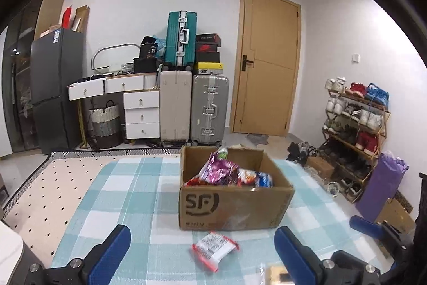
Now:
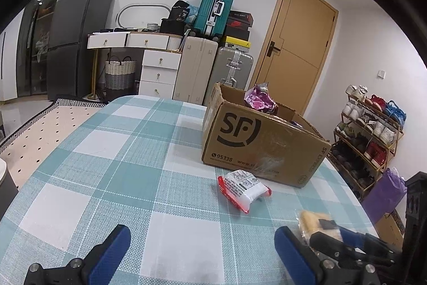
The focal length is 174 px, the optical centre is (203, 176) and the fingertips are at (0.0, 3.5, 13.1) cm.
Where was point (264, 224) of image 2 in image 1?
[235, 275]
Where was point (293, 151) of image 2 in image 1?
[256, 206]
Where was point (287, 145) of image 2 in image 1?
[248, 203]
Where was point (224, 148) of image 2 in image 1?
[194, 218]
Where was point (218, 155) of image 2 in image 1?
[191, 223]
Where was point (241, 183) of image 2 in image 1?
[210, 248]
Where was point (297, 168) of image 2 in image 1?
[265, 215]
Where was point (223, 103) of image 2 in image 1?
[182, 188]
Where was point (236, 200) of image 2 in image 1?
[207, 262]
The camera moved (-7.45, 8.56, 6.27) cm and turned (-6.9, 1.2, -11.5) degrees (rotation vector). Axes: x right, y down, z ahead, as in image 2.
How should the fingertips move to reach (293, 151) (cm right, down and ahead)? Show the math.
Same point in image 1: (256, 206)
Lens distortion: too large to triangulate
Depth ≈ 28.8 cm
Right of the camera ≈ 16.6 cm
Down from the camera ≈ -4.6 cm
Offset = (right, down, depth) - fingertips = (16.6, -4.6, 28.8) - (0.0, 3.5, 13.1) = (16.6, -8.1, 15.7) cm
Between the fingers? no
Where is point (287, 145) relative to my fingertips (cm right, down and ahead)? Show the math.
Same point in image 1: (248, 203)
Lens distortion: too large to triangulate
Depth ≈ 28.2 cm
Right of the camera ≈ 15.1 cm
Down from the camera ≈ -5.5 cm
Offset = (right, down, depth) - fingertips = (15.1, -5.5, 28.2) - (0.0, 3.5, 13.1) = (15.1, -9.0, 15.1) cm
Between the fingers? no
